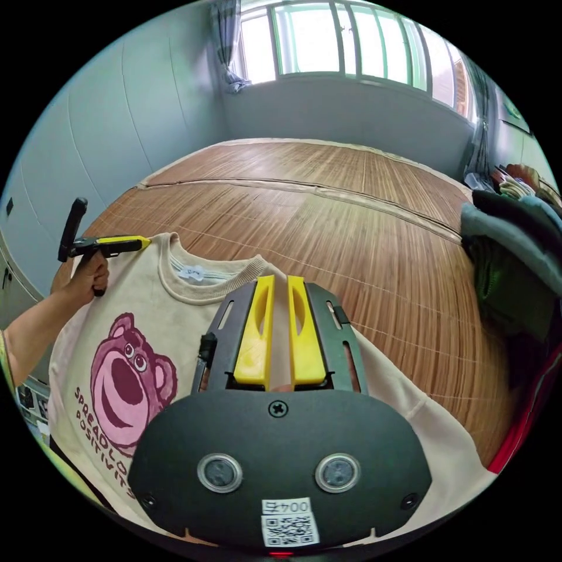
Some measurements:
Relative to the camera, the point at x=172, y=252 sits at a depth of 23 cm.
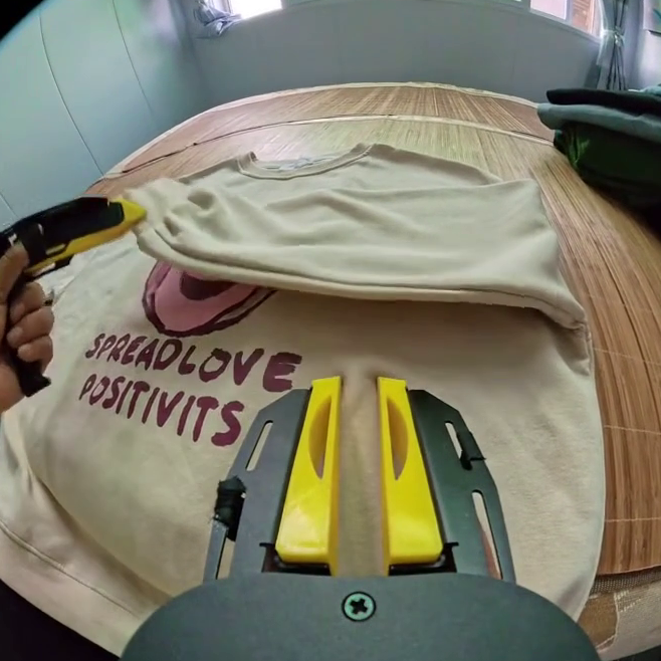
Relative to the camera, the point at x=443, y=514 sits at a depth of 6 cm.
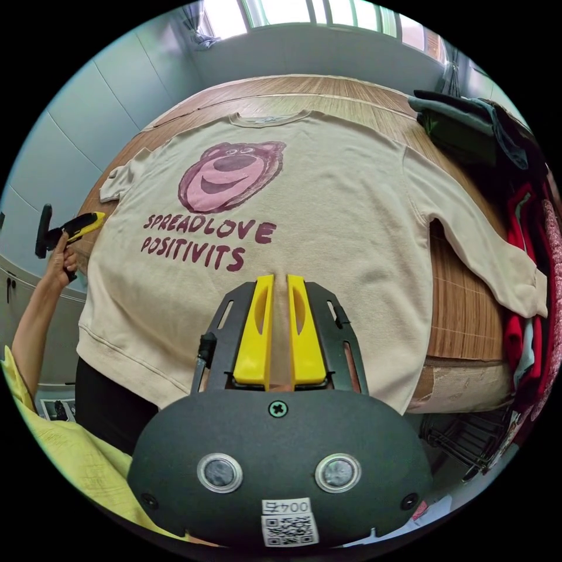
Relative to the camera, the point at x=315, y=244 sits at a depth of 17 cm.
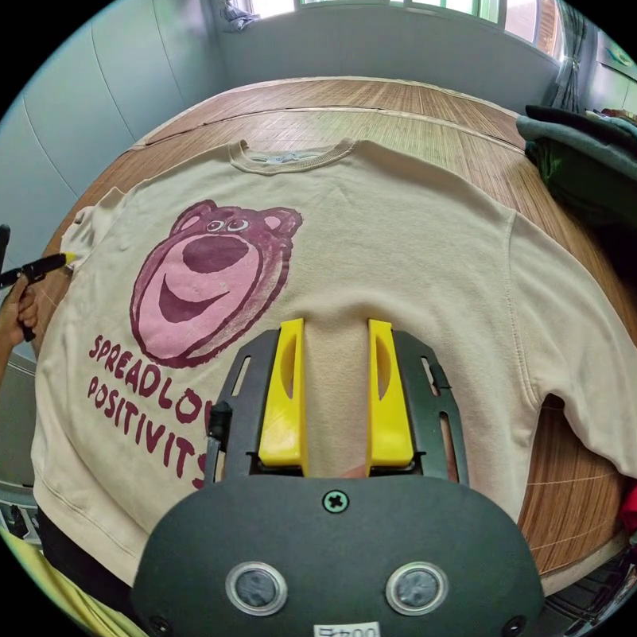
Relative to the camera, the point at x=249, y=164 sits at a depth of 27 cm.
